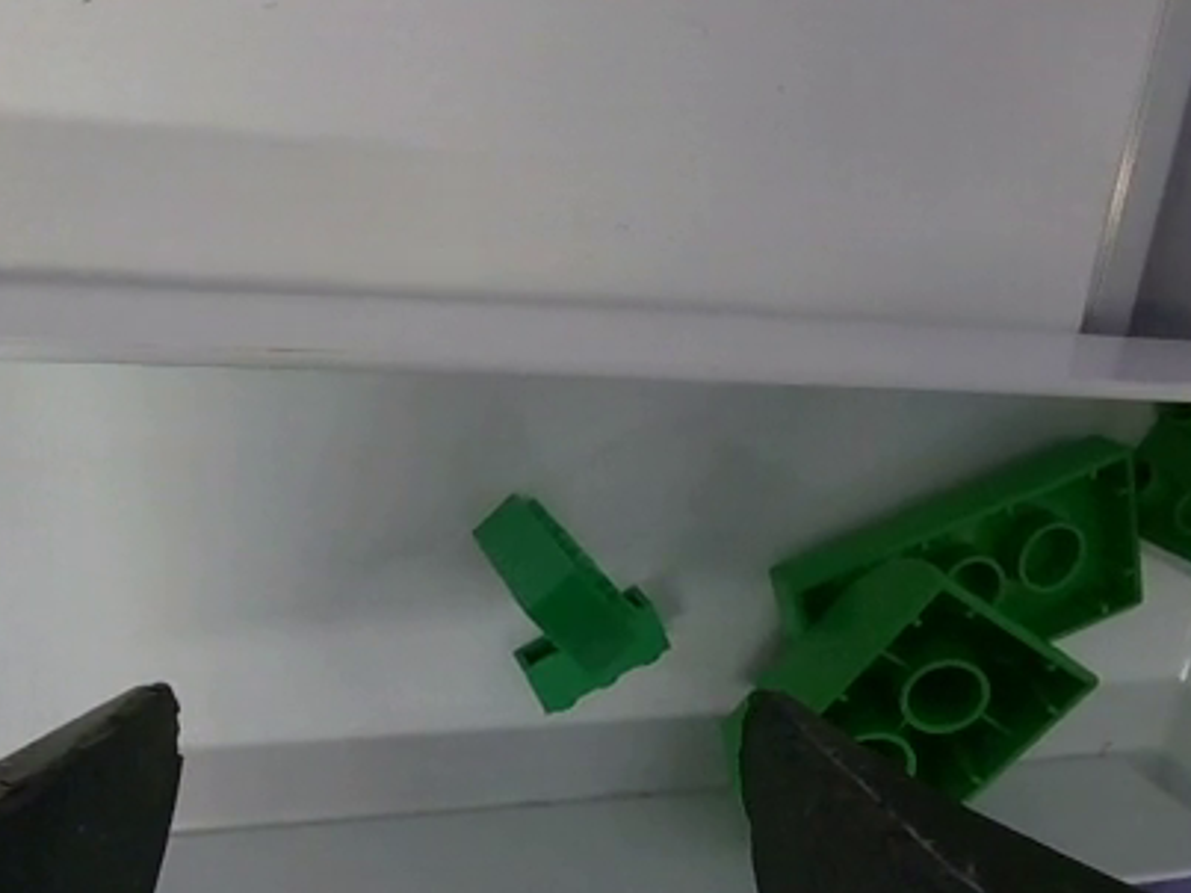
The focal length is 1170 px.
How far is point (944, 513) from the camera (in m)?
0.19
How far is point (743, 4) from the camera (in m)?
0.16
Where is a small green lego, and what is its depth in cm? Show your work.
Location: (917, 666)
Endpoints: (826, 613), (1028, 748)
Apparent span = sqrt((1028 - 826)^2 + (748 - 613)^2) = 243 px
True span: about 3.6 cm
Distance from the camera = focal length * true span / apparent span = 1170 * 3.6 / 243 = 17.3 cm
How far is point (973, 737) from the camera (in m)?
0.18
